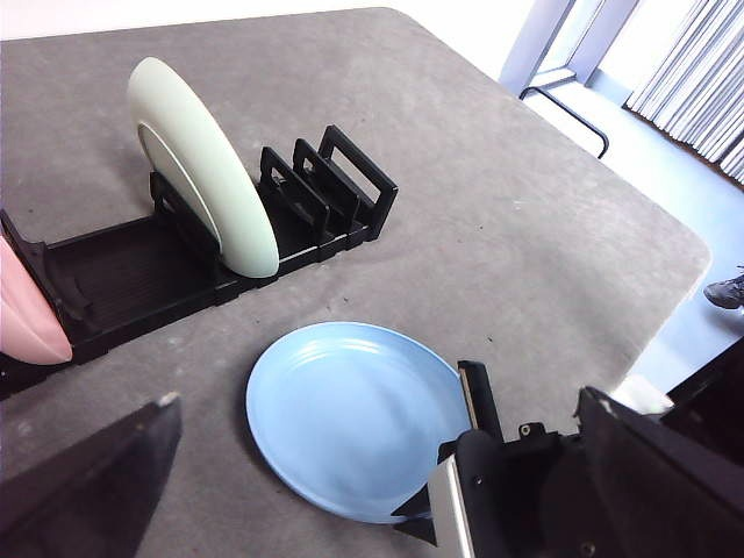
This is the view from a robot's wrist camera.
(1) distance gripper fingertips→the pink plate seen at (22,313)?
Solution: 11.4 in.
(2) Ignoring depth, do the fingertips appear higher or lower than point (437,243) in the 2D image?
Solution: Lower.
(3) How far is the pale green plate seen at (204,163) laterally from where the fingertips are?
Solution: Left: 4.9 in.
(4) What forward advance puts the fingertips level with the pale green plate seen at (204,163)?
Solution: 10.6 in.
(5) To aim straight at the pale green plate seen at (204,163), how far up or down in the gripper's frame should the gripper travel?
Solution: Up: 0.7 in.
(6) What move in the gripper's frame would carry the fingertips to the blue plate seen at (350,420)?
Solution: Left: 1.1 in, down: 7.9 in and forward: 10.9 in.
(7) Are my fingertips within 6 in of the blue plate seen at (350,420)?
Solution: No.
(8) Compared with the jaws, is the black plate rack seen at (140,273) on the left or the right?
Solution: Left.
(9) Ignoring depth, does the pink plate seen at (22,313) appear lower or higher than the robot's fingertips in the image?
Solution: Higher.
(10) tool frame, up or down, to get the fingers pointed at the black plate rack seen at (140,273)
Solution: Down.
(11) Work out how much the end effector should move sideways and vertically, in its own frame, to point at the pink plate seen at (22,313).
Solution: Left: 8.5 in and down: 2.3 in.
